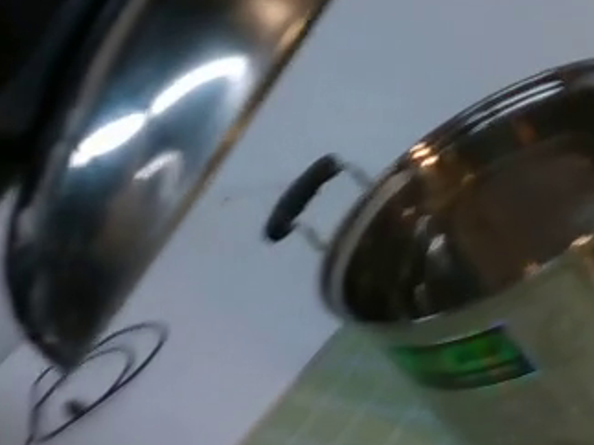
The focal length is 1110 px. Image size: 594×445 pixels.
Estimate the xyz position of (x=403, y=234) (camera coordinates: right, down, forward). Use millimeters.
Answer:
(67, 8, 701)

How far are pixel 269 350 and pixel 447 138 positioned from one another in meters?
0.302

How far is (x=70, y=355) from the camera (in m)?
0.319

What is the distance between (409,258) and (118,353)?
1.658 feet

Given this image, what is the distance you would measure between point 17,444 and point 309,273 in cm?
34.6

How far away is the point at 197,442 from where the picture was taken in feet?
2.889

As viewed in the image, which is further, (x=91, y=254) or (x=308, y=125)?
(x=308, y=125)

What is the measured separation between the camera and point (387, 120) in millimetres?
927

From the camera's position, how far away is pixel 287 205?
0.723 meters

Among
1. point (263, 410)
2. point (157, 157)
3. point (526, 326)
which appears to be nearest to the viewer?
point (157, 157)

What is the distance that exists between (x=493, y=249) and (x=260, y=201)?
0.516 meters

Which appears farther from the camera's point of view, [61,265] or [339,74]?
[339,74]

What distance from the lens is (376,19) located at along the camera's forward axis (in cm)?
84.4

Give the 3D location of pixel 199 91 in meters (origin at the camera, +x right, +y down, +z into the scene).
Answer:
(-0.024, -0.033, 0.275)

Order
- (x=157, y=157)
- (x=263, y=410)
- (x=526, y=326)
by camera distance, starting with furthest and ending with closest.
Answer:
(x=263, y=410), (x=526, y=326), (x=157, y=157)

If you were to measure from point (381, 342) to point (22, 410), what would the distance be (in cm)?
66.0

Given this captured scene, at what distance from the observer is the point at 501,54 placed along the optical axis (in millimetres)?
804

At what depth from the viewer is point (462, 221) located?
0.700m

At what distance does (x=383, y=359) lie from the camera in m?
0.813

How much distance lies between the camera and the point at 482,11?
78.1 cm

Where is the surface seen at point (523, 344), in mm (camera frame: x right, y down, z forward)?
(111, 60, 549)

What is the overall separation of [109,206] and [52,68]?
60mm
